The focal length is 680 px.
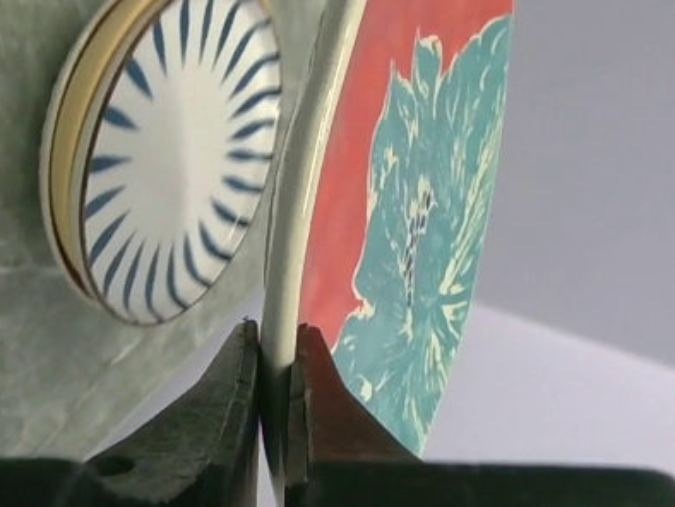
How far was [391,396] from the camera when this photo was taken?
0.252 m

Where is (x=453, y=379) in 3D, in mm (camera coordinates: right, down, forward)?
(103, 113, 609)

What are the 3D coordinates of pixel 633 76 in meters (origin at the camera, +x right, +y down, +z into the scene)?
(0.224, -0.135, 0.522)

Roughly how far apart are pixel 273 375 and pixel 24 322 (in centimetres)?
30.7

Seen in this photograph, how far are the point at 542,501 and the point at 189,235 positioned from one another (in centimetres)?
40.8

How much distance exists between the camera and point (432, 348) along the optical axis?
284 millimetres

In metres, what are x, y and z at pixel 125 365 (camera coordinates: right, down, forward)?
(-0.152, 0.081, 0.476)

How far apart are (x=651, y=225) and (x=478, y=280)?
16.9 cm

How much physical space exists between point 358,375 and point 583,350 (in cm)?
48.5

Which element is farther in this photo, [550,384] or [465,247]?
[550,384]

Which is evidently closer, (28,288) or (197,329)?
(28,288)

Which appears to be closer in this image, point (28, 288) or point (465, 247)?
point (465, 247)

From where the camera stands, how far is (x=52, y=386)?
41.0cm

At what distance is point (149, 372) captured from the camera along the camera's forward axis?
20.00 inches

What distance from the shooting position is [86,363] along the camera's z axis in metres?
0.435

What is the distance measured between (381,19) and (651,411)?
52.8 centimetres

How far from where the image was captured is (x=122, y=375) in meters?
0.477

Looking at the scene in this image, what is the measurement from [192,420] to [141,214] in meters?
0.296

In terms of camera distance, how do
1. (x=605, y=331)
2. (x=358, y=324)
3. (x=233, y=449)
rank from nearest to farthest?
(x=233, y=449)
(x=358, y=324)
(x=605, y=331)

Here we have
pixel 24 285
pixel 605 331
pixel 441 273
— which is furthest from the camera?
pixel 605 331

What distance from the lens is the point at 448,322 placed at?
297 millimetres

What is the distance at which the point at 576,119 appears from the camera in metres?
0.557

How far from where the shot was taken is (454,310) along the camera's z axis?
0.301 m
